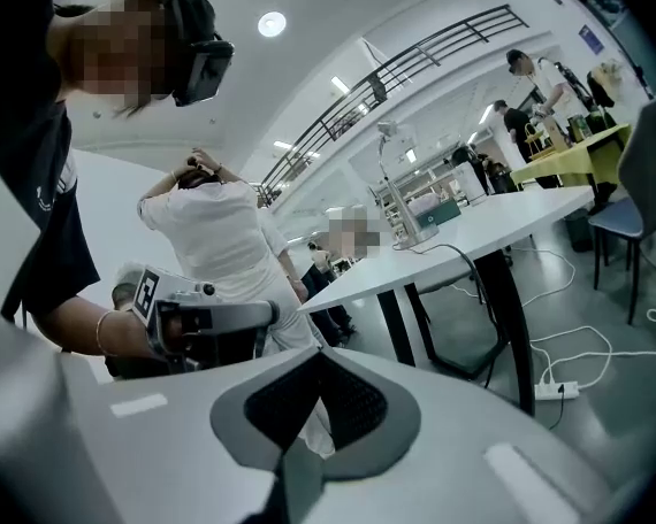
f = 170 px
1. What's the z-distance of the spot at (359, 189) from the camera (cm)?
322.2 cm
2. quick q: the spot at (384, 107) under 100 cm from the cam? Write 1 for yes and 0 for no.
0
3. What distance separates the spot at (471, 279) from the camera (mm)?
1379 mm
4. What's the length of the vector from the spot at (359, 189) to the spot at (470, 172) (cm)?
288.2 cm
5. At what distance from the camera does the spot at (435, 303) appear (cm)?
142.8 cm
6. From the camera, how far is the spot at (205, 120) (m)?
3.340 m
